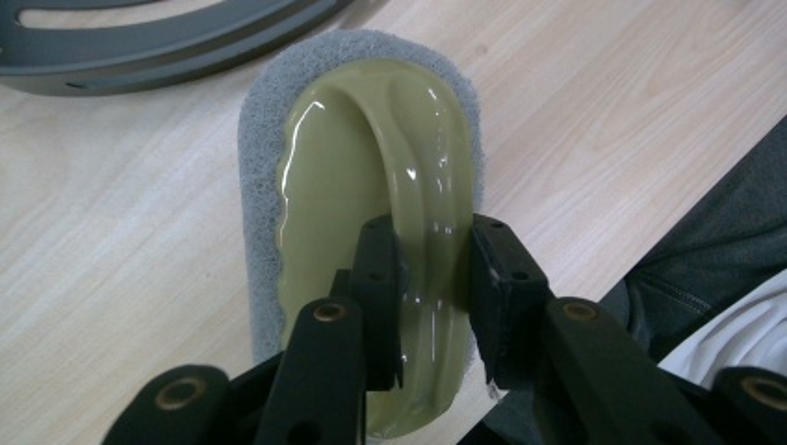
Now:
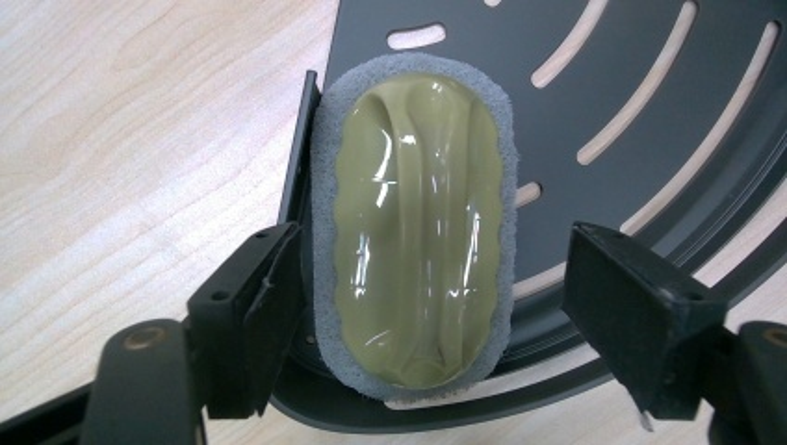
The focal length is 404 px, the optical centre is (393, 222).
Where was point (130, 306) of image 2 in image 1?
out of view
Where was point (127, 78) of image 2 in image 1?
out of view
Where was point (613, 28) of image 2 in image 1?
out of view
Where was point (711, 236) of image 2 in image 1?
out of view
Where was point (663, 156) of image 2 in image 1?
out of view
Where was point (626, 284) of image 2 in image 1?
on the gripper
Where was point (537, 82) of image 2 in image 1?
out of view
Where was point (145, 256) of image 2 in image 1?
out of view
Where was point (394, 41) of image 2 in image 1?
out of view
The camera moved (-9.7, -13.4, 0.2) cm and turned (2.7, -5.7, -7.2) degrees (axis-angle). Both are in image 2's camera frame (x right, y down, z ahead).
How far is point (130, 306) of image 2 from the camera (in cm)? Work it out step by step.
Same point in image 1: out of view, so can't triangulate
Depth ≈ 17.4 cm
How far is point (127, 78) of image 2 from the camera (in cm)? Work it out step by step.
Same point in image 1: out of view, so can't triangulate
Depth ≈ 16.6 cm
